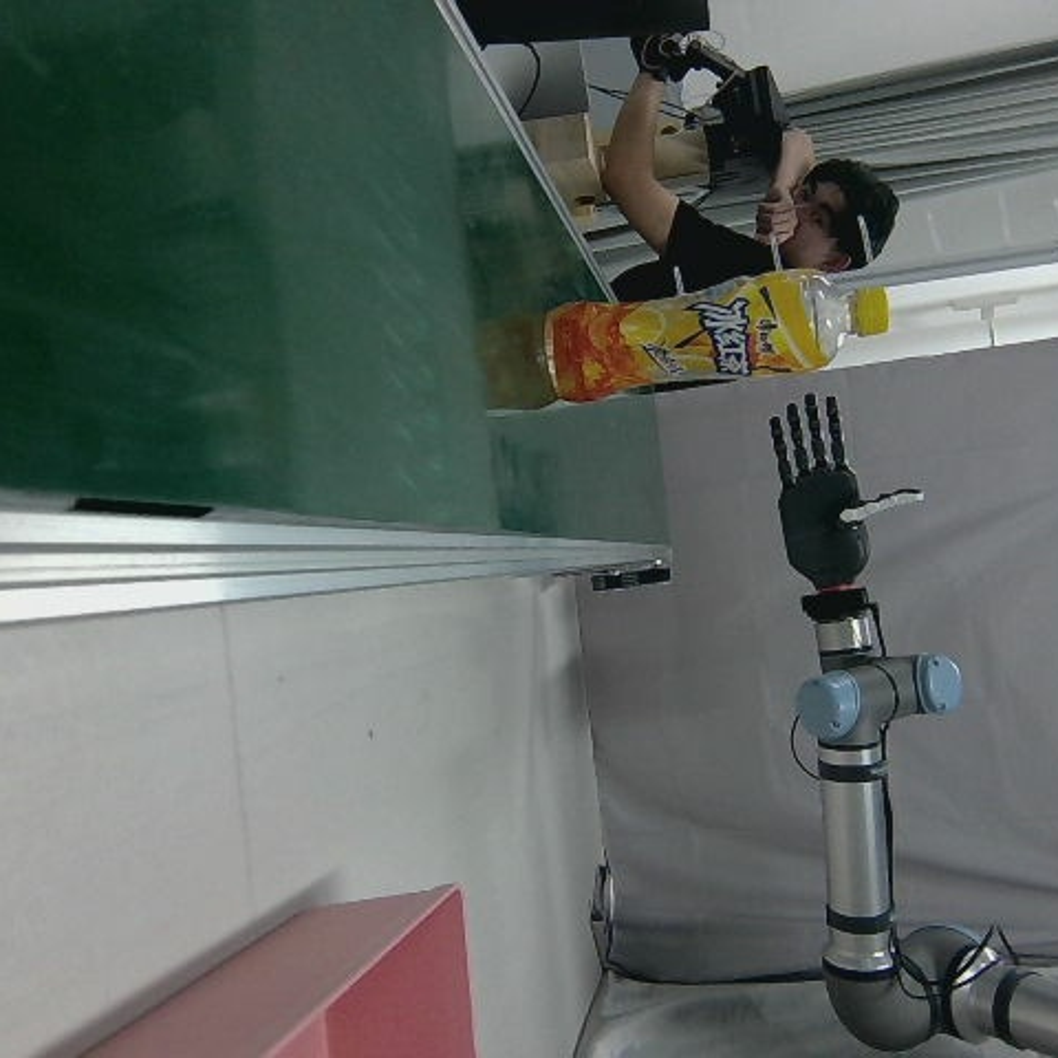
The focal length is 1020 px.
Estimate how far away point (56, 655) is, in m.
0.47
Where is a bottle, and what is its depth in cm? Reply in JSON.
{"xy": [776, 320], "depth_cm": 61.2}
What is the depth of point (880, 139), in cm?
302.3
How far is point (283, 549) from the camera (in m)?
0.25
